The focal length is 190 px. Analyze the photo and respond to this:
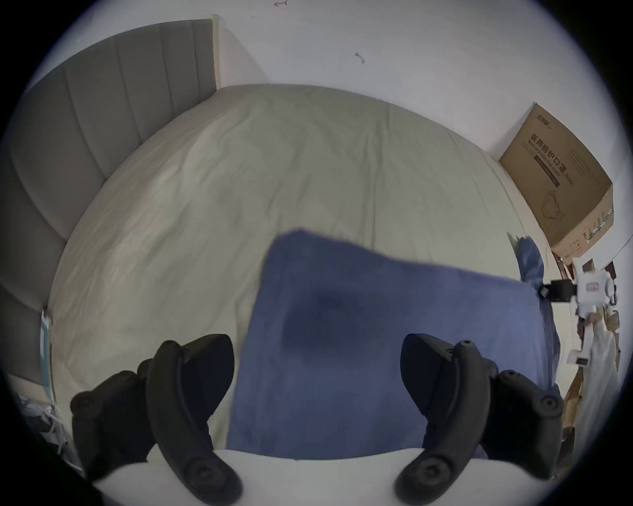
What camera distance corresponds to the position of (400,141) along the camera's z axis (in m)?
0.366

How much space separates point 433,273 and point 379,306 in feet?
0.290

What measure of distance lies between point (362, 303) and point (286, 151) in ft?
0.838

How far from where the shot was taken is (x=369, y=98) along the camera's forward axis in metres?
0.568

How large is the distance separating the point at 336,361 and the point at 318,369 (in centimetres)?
1.7

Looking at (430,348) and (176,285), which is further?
(176,285)

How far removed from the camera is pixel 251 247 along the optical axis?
182 millimetres

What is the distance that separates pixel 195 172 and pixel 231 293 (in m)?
0.204

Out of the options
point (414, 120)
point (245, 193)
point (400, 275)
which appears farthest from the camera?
point (414, 120)

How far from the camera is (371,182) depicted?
0.850 feet

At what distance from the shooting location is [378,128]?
382 millimetres

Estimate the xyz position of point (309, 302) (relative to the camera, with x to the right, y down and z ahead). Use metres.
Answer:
(-0.007, 0.044, 0.163)

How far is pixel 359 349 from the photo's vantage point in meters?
0.147

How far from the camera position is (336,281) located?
0.176m

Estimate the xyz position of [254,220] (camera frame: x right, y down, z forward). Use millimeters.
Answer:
(-70, -38, 199)

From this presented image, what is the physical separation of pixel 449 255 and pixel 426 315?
10.0cm

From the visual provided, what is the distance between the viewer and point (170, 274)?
0.155 meters

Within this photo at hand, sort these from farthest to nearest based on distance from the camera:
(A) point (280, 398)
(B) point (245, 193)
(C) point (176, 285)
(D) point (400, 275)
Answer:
1. (B) point (245, 193)
2. (D) point (400, 275)
3. (C) point (176, 285)
4. (A) point (280, 398)

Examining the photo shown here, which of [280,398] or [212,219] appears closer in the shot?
[280,398]

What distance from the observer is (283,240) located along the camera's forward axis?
0.190 m

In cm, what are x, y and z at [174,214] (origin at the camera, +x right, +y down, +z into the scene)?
(-17.9, -5.0, 18.9)

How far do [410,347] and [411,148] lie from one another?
0.437 metres

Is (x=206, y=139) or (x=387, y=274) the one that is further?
(x=206, y=139)
